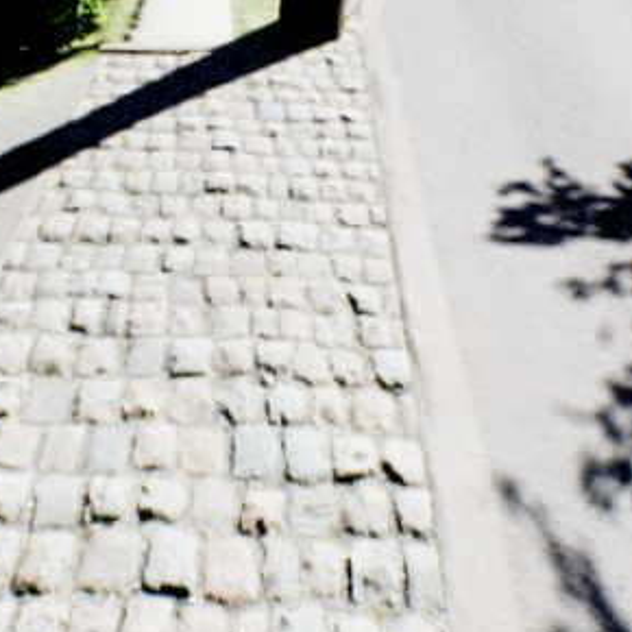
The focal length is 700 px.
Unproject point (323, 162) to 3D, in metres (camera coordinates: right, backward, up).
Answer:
(0.06, -6.90, 1.58)

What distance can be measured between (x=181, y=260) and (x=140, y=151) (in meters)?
1.72

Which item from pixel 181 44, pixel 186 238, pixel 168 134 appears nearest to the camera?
pixel 186 238

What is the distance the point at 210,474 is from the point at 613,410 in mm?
2795

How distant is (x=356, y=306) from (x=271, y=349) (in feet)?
2.73

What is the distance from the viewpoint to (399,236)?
20.4 ft

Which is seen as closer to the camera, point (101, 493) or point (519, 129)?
point (101, 493)

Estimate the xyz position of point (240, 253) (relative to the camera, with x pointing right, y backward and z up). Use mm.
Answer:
(-644, -5776, 549)

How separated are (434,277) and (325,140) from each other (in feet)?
7.06

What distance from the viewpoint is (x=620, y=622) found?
423 cm

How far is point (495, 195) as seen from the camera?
6.81 meters

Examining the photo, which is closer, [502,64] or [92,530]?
[92,530]

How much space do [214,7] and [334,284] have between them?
18.5 feet

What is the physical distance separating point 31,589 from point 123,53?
646 cm

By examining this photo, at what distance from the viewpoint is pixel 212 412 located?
4711mm

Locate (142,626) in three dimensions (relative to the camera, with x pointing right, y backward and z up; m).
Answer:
(-0.91, -3.82, -1.53)

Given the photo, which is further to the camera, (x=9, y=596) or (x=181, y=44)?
(x=181, y=44)

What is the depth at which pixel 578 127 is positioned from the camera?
7.89 m

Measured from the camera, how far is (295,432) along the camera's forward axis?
470 centimetres

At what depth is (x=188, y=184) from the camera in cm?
640

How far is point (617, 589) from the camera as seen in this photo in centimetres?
435

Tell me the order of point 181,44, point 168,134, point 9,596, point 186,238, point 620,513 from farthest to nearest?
point 181,44
point 168,134
point 186,238
point 620,513
point 9,596

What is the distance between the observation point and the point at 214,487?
436cm
